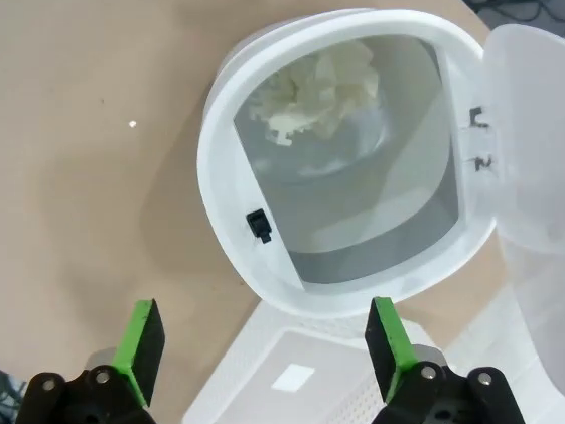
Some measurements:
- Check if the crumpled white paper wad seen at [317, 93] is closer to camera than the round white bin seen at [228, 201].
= No.
